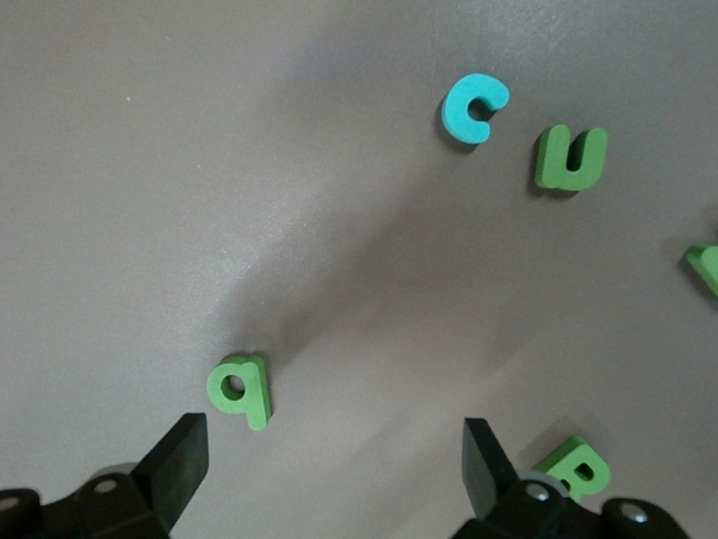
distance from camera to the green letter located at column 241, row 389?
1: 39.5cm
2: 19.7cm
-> 2
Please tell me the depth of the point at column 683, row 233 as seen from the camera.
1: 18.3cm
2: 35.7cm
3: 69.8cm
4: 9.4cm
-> 1
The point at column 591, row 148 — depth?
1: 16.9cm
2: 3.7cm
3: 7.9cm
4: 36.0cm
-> 1
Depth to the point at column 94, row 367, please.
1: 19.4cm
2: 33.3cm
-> 1
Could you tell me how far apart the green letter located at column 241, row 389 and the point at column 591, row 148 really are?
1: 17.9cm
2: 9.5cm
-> 1
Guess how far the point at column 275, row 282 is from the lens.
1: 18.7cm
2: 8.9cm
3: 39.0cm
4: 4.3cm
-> 1
